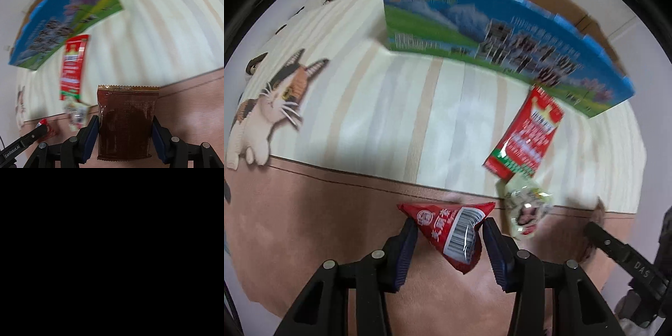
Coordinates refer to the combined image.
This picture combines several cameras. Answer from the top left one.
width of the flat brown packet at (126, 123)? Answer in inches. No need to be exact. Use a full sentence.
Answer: From the image, the width of the flat brown packet at (126, 123) is estimated at 2 in.
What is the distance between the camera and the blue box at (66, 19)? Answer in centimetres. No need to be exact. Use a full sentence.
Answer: From the lens, the blue box at (66, 19) is about 14 cm away.
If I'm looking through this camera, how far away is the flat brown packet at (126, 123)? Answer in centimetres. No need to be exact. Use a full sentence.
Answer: The flat brown packet at (126, 123) is at a depth of 10 cm.
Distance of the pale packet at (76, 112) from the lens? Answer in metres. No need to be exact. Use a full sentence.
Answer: Looking through the camera, the pale packet at (76, 112) is about 0.19 m away.
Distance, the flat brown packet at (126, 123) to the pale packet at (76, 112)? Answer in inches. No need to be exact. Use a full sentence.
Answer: The flat brown packet at (126, 123) and the pale packet at (76, 112) sit about 5 in from each other.
